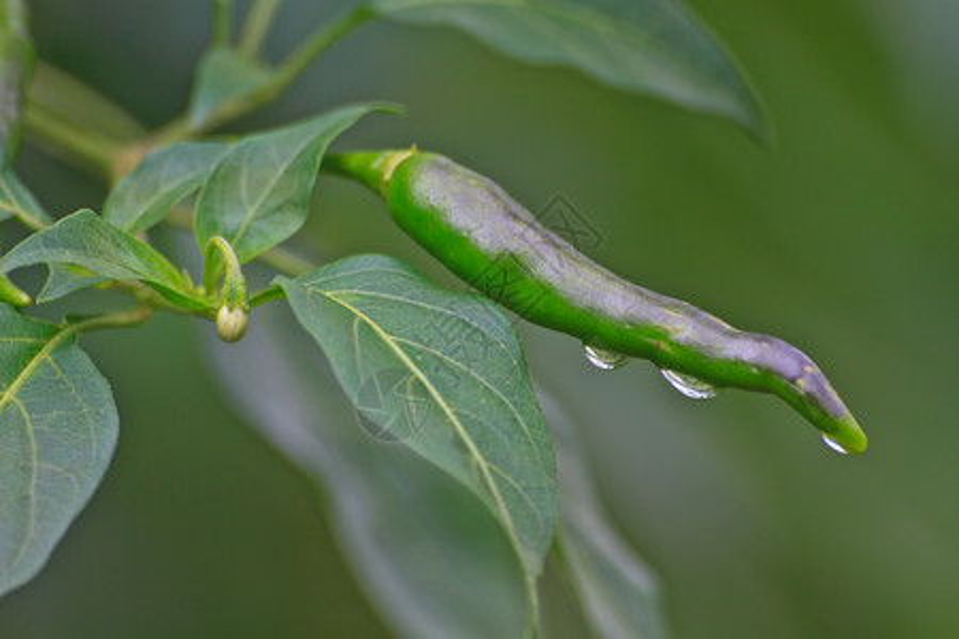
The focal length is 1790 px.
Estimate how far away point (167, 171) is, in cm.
22.4
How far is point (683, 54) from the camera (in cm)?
27.9
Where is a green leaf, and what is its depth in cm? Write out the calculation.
Location: (440, 384)
Endpoints: (333, 265), (550, 542)
Size in pixels = sqrt((550 - 333)**2 + (542 - 265)**2) = 352 px
True size ~ 3.8 cm
Distance from the camera = focal length * true size / size in pixels = 1790 * 3.8 / 352 = 19.3 cm
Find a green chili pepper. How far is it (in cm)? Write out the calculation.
Location: (584, 286)
Endpoints: (329, 158), (862, 431)
Size in pixels = sqrt((862 - 329)**2 + (431 - 158)**2) = 599 px
True size ~ 6.5 cm
Distance from the camera = focal length * true size / size in pixels = 1790 * 6.5 / 599 = 19.4 cm
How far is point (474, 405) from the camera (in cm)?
19.0
